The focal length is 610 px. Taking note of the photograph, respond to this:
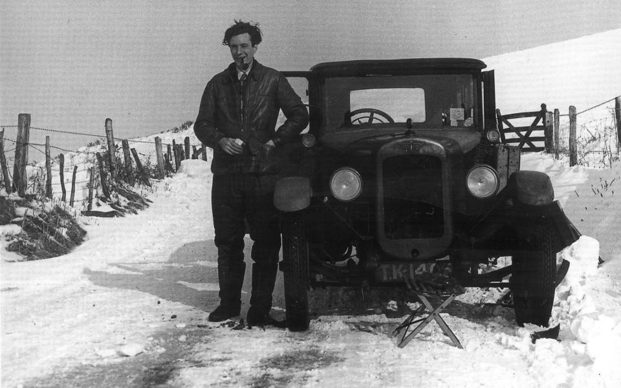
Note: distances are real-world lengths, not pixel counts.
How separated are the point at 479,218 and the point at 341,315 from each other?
1363mm

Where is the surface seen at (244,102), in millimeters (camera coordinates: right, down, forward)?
(-524, -723, 4855)

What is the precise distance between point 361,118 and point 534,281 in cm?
205

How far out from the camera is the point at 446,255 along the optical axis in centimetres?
423

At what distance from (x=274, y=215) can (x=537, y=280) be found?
1.99 metres

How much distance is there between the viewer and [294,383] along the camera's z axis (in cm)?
324

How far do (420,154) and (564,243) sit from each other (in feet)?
3.80

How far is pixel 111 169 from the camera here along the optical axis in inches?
543

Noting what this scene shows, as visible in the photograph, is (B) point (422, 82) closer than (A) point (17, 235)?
Yes

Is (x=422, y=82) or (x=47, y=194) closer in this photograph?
(x=422, y=82)

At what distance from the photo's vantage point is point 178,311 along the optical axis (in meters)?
5.08

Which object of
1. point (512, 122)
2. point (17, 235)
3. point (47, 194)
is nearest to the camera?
point (17, 235)

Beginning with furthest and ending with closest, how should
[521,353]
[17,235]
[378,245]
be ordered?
[17,235] > [378,245] > [521,353]

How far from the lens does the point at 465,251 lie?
4270mm

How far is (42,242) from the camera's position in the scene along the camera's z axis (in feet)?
27.8

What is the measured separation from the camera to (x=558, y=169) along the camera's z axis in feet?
44.0

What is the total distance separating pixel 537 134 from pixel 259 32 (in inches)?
725

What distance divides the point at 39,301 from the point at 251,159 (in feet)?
7.72

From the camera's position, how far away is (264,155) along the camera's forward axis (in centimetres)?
477

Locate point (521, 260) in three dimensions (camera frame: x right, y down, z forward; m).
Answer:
(1.51, 0.48, 4.41)

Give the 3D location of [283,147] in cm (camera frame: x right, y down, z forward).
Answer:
(-23, -40, 535)

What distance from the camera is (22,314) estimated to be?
16.0 feet

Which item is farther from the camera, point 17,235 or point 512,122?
point 512,122
